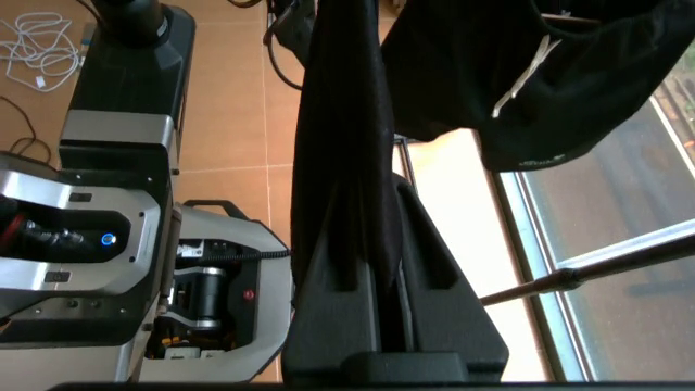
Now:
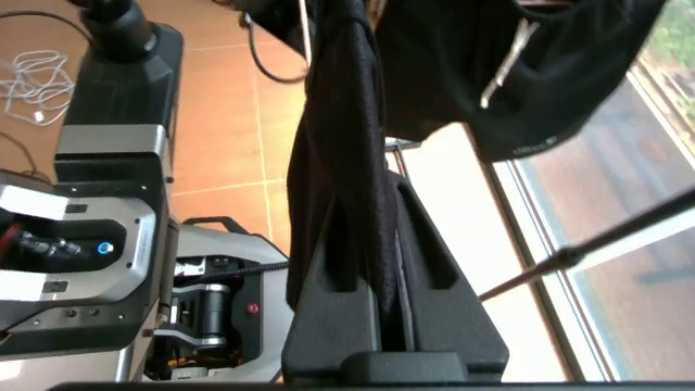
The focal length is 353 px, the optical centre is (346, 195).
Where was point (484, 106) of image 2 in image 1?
[495, 117]
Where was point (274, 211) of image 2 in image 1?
[274, 196]
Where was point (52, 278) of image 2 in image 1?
[54, 268]
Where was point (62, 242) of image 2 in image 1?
[66, 232]
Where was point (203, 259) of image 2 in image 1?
[202, 241]
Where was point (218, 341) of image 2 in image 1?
[213, 324]
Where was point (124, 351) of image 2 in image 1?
[125, 346]
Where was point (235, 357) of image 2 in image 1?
[228, 340]
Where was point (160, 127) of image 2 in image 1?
[168, 118]
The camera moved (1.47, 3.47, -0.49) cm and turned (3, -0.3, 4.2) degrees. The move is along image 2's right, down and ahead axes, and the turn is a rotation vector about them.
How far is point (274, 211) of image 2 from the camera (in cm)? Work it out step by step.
Match in image 1: (274, 196)
Lens distortion: small
Corrected for the turn = (274, 196) rotated by (-3, 0.3, -4.2) degrees = (277, 220)
Parallax in y = 220 - 211 = 9 px, too small to triangulate
Estimated depth ~ 136.6 cm
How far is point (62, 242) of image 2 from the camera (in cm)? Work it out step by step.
Match in image 1: (66, 232)
Lens distortion: small
Corrected for the turn = (66, 232) rotated by (-3, 0.3, -4.2) degrees = (71, 271)
Parallax in y = 271 - 242 = 29 px
Pixels from centre = 271 - 195 = 76 px
Depth = (focal length * move down - pixels from centre * move ahead) / parallax = (353 * 3.47 - 76 * (-0.49)) / 29 = (1224.91 - (-37.24)) / 29 = 1262.15 / 29 = 43.5 cm
